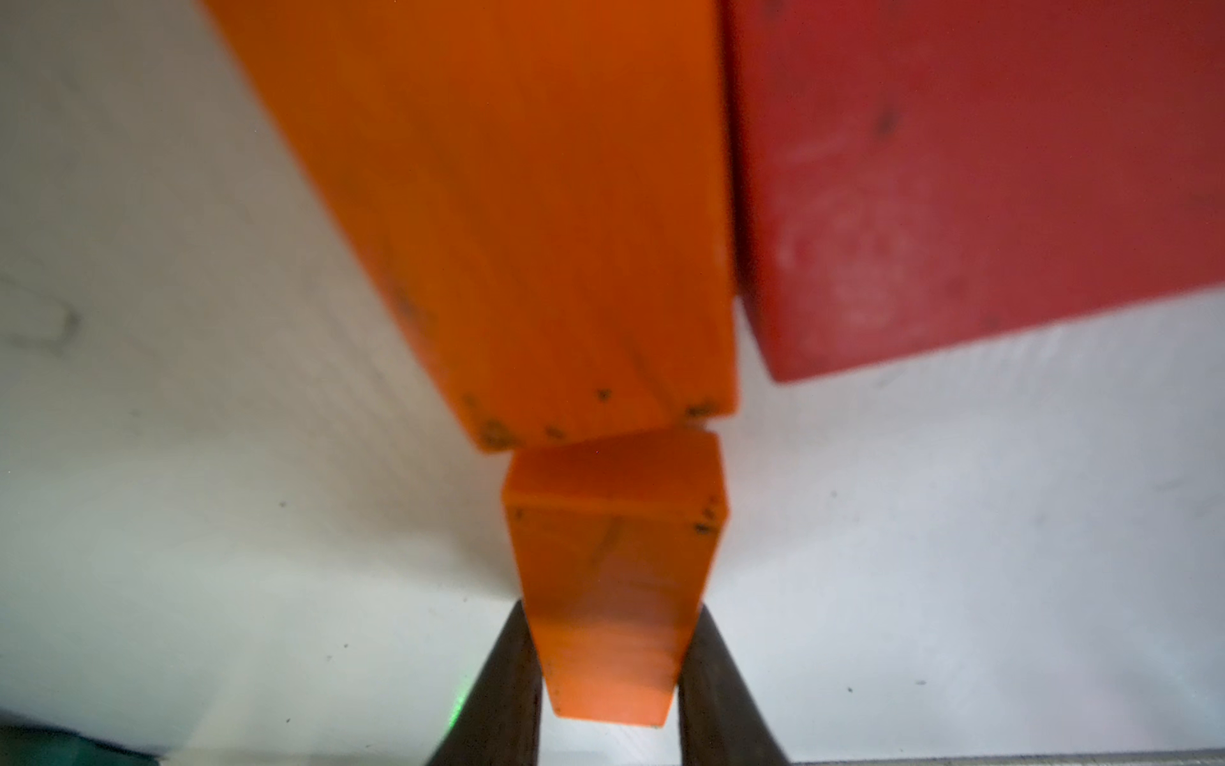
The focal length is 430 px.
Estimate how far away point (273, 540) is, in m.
0.085
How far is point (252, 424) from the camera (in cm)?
6.4
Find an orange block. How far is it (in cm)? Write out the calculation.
Pixel: (606, 615)
Edges: (524, 597), (707, 571)
Apparent size = √((707 - 524)² + (597 - 571)²) = 185 px
Physical size ≈ 2.9 cm
Depth = focal length · physical size / apparent size = 430 · 2.9 / 185 = 6.7 cm
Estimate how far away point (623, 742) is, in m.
0.181
